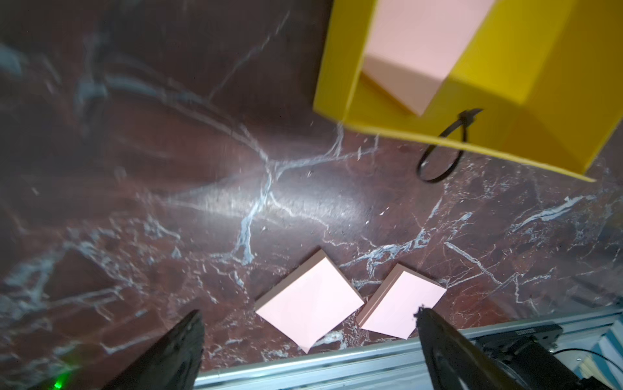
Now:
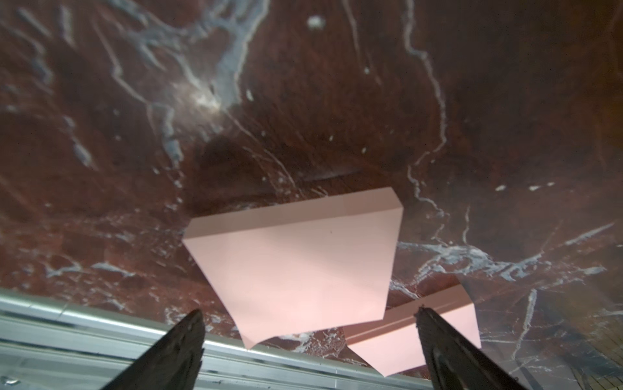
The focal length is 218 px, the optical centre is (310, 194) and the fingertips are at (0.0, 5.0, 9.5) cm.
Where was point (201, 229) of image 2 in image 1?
[258, 305]
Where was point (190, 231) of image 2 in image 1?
[255, 308]
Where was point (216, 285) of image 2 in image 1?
[275, 324]
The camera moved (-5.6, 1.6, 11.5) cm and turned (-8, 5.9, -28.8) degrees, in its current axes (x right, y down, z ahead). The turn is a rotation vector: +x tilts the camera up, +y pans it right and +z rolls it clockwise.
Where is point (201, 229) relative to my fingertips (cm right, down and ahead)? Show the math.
Same point in image 1: (258, 305)
Lens distortion: small
Corrected for the turn = (258, 305) rotated by (8, -5.9, 28.8) degrees = (198, 231)
Parallax in x = 198 - 201 = -3 px, too small to triangulate
Depth by eye ≈ 7.6 cm
Right of the camera = (x - centre x) · depth / focal length = (201 - 310) · 7.6 / 218 = -3.8 cm
Down from the camera = (y - centre y) · depth / focal length = (229 - 194) · 7.6 / 218 = 1.2 cm
Offset = (right, down, depth) - fingertips = (-3.8, 1.2, 7.6) - (0.0, 5.0, 9.5) = (-3.8, -3.8, -1.9) cm
Between the fingers? no
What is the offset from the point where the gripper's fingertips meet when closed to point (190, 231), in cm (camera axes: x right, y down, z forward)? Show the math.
Same point in image 1: (255, 308)
Lens distortion: small
Corrected for the turn = (255, 308) rotated by (8, -5.9, 28.8) degrees = (194, 232)
Parallax in x = 194 - 190 = 4 px, too small to triangulate
Depth by eye ≈ 7.6 cm
Right of the camera = (x - centre x) · depth / focal length = (190 - 310) · 7.6 / 218 = -4.2 cm
Down from the camera = (y - centre y) · depth / focal length = (231 - 194) · 7.6 / 218 = 1.3 cm
Offset = (right, down, depth) - fingertips = (-4.2, 1.3, 7.6) - (0.0, 5.0, 9.5) = (-4.2, -3.7, -1.9) cm
Between the fingers? no
